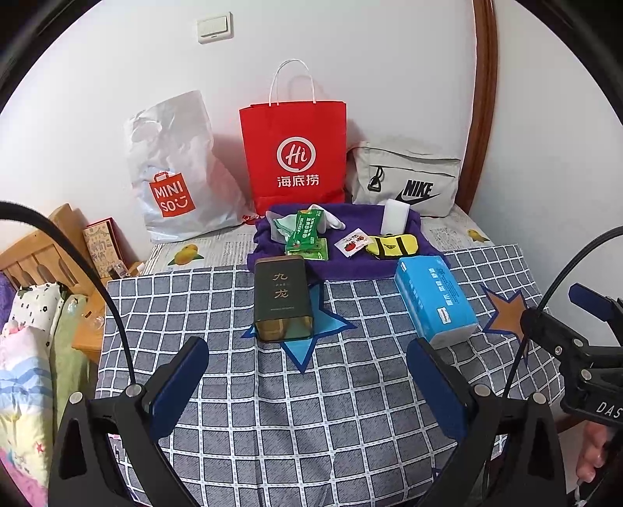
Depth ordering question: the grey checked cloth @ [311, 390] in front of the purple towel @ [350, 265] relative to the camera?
Yes
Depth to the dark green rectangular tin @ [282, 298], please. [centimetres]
About 32.1 cm
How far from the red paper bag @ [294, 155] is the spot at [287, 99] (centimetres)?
About 19.1 cm
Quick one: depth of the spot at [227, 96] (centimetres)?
About 46.6 cm
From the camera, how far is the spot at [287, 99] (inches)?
About 19.7 in
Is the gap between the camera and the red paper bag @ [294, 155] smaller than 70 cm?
Yes
